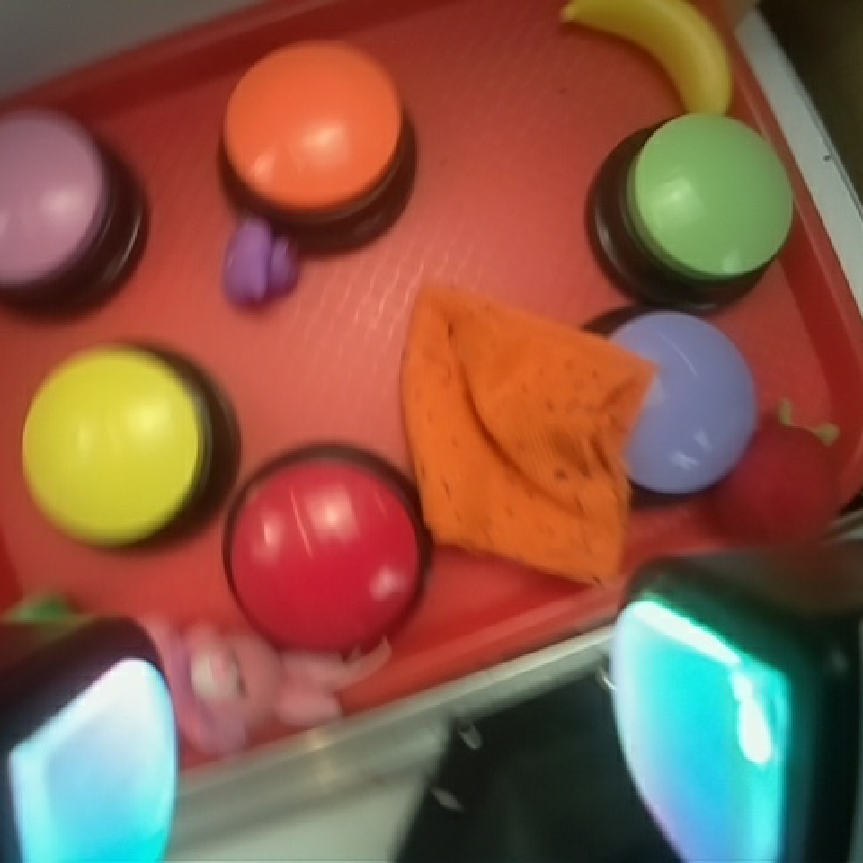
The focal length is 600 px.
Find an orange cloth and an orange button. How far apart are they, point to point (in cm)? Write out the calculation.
Orange cloth: pixel (520, 403), depth ≈ 22.4 cm
Orange button: pixel (311, 126), depth ≈ 22.8 cm
Difference in the image plane ≈ 13.5 cm
Depth difference = 22.8 - 22.4 = 0.4 cm
Straight-line distance = √(difference in the image plane² + depth difference²) = √(13.5² + 0.4²) = 13.5 cm
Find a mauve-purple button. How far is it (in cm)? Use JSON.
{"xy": [24, 196], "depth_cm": 22.8}
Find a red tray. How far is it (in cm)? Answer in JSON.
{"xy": [520, 99], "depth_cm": 26.9}
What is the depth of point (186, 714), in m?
0.23
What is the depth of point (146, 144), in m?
0.26
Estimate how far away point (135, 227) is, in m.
0.25
